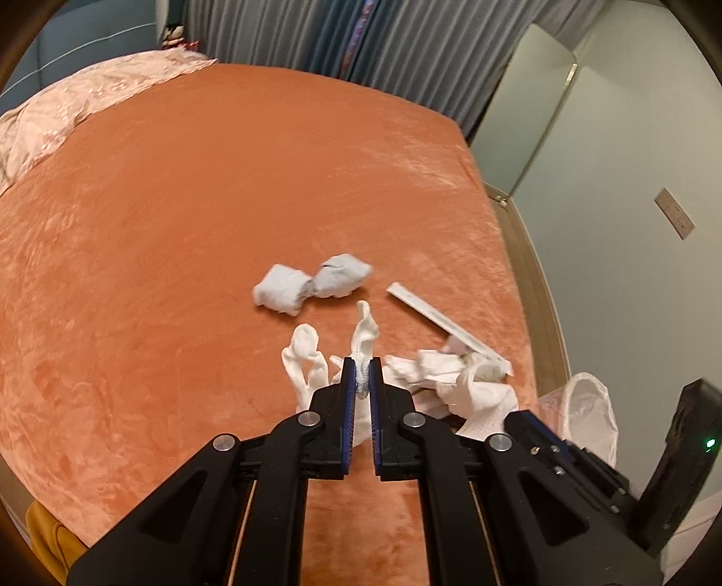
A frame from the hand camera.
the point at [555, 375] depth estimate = 1077 millimeters
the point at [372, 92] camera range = 1070 millimeters
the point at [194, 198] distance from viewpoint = 397 millimeters
